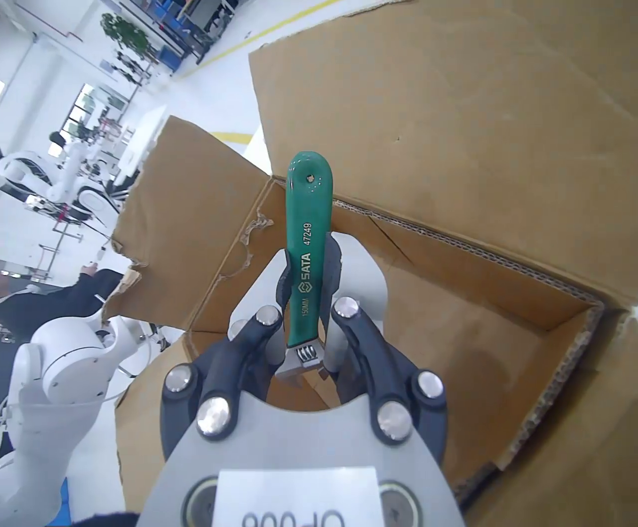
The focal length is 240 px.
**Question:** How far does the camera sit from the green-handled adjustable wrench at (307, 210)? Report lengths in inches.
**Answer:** approximately 4.5in

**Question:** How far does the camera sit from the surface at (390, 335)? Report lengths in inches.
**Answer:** approximately 11.9in

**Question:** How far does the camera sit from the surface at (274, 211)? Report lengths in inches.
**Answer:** approximately 12.2in

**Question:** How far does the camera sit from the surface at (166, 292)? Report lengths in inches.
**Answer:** approximately 11.1in

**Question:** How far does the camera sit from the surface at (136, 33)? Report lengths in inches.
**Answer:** approximately 171.2in

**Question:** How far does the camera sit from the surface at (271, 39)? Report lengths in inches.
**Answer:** approximately 97.4in

